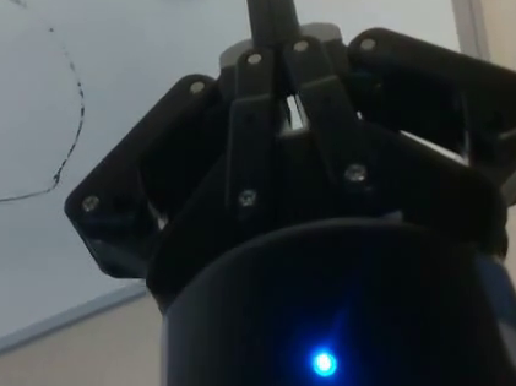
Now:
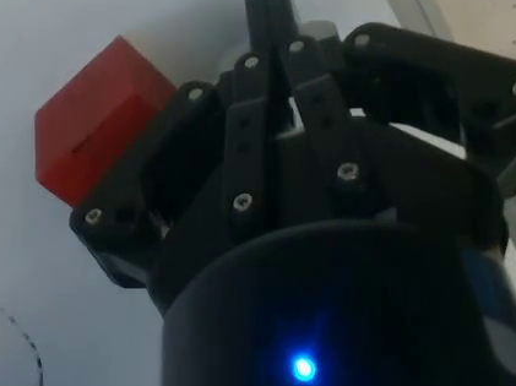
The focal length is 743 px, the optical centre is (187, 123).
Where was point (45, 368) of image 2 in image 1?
[86, 118]
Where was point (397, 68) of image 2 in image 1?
moved
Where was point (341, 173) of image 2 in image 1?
moved
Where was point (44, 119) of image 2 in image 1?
out of view
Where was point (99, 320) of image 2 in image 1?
[138, 84]
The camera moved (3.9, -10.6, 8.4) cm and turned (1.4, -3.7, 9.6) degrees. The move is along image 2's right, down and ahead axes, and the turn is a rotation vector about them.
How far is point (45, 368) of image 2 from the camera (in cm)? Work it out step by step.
In image 1: (86, 118)
Lens distortion: small
With the camera's turn undone = (86, 118) rotated by (-1.4, 3.7, -9.6) degrees = (136, 149)
Parallax in y = 149 − 368 = -219 px
Pixels from centre = 149 − 123 = 26 px
Depth = (focal length × move down − pixels from centre × move ahead) / parallax = (743 × (-10.6) − 26 × 8.4) / (-219) = (-7875.8 − 218.4) / (-219) = -8094.2 / (-219) = 37.0 cm
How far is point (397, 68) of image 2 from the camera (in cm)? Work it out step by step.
In image 1: it moved, so can't triangulate
Depth ≈ 17.7 cm
